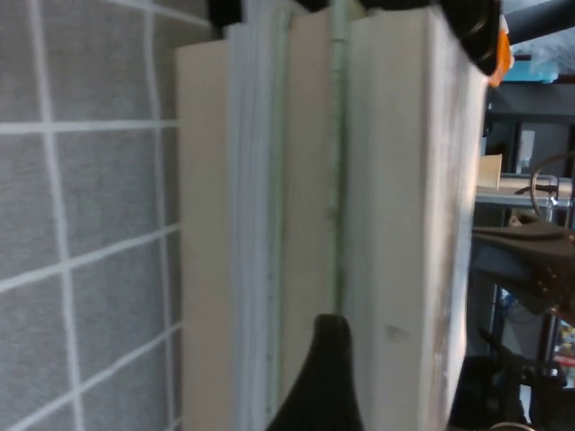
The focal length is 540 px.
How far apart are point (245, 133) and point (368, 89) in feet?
0.134

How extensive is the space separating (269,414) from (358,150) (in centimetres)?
9.6

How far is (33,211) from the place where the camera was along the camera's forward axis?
0.148 metres

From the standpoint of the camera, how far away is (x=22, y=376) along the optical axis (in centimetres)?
14.6

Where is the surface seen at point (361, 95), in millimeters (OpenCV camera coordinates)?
(23, -38, 171)

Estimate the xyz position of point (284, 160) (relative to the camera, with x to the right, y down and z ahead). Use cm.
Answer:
(-0.1, -1.8, 18.0)

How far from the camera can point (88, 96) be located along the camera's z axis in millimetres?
164

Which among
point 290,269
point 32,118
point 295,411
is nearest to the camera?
point 295,411

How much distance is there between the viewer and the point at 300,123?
0.177 metres

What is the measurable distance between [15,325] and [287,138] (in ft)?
0.317

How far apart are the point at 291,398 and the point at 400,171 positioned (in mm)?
104

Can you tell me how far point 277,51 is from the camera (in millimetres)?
174

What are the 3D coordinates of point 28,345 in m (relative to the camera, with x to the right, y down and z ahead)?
(-0.070, 0.035, 0.148)

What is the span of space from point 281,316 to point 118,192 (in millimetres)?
68

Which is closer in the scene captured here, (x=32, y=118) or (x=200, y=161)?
(x=32, y=118)

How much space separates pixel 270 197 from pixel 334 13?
61 millimetres

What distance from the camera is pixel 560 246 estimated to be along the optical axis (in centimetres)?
38.6

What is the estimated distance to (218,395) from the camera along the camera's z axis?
21.1cm

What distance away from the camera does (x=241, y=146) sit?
0.572ft

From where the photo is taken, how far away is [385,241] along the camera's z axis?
17.4cm

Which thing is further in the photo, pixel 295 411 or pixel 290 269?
pixel 290 269

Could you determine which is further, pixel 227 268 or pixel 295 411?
pixel 227 268

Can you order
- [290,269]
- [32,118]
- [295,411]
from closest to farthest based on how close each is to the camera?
[295,411] → [32,118] → [290,269]
